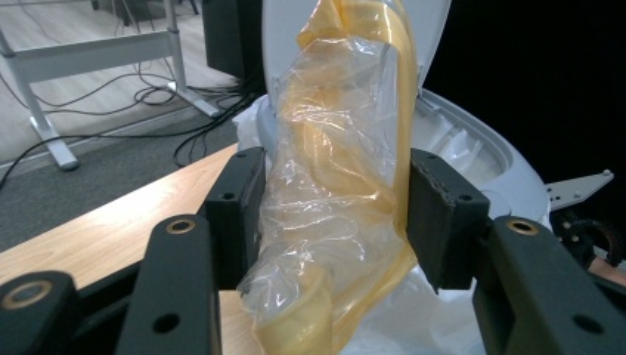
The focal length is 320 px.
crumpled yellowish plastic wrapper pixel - (343,184)
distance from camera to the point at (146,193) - 50.9 cm
